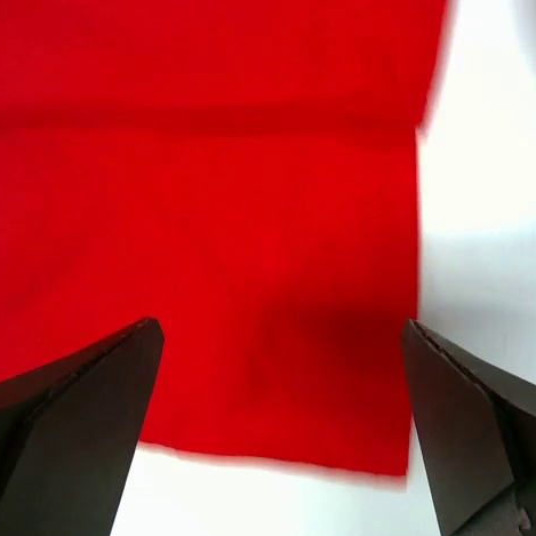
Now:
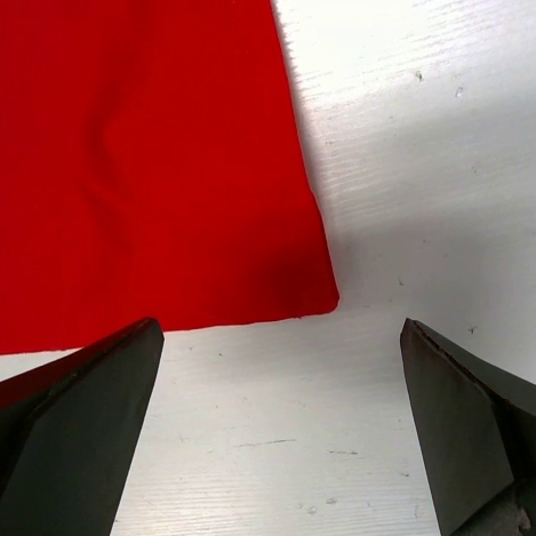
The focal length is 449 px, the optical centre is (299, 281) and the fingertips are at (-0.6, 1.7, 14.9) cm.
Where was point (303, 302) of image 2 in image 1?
[380, 464]
